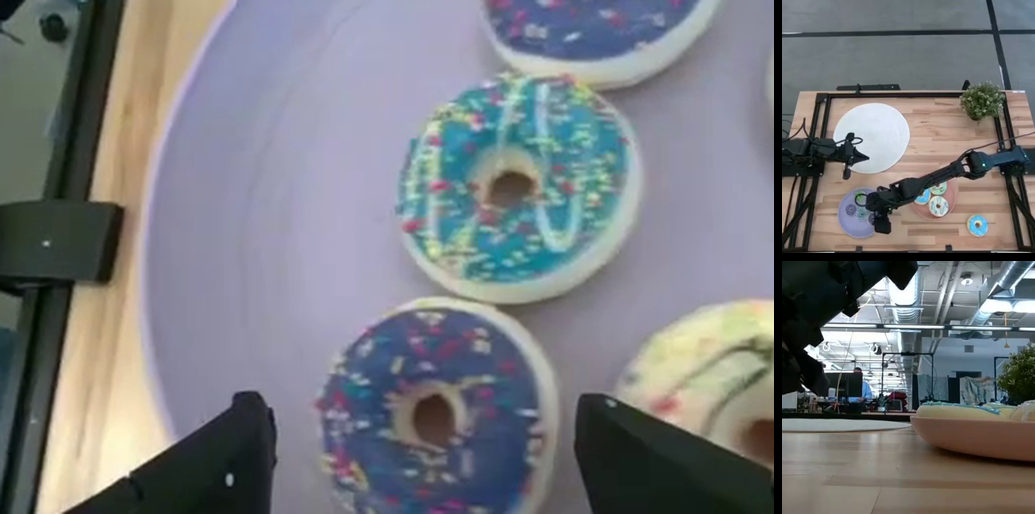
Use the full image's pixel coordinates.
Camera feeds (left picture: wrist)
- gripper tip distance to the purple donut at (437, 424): 0.4in
